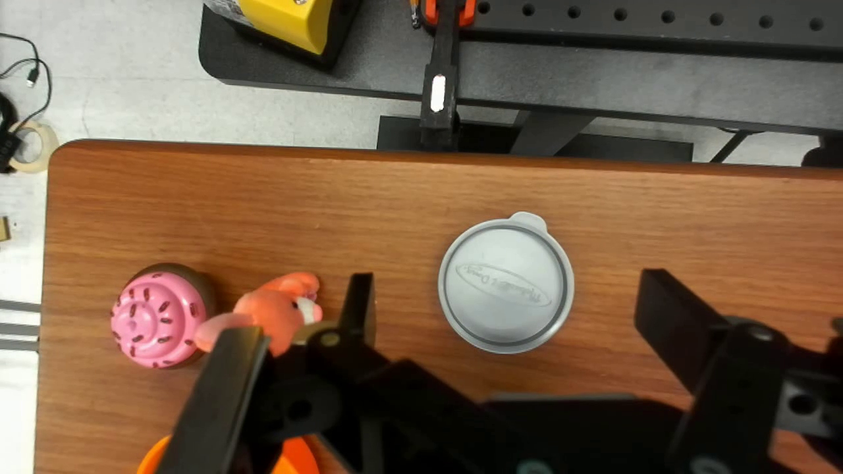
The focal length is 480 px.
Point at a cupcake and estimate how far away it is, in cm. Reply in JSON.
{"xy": [159, 320], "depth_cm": 21.6}
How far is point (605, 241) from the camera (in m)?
0.249
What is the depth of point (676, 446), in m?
0.074
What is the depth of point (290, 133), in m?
1.060
